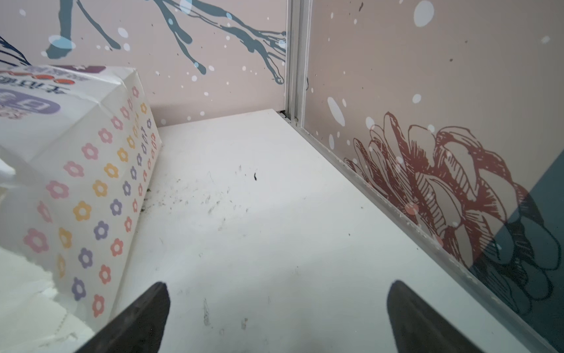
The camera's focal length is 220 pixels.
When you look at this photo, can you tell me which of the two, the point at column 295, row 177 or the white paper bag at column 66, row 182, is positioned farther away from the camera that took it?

The point at column 295, row 177.

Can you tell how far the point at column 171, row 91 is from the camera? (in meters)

Around 0.432 m.

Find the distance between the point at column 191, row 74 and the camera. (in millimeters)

Around 430 mm.

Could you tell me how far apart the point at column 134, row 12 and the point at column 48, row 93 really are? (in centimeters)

Around 24.4 cm.

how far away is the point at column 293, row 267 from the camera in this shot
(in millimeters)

Around 222 mm.

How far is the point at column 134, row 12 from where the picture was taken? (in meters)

Around 0.349 m.

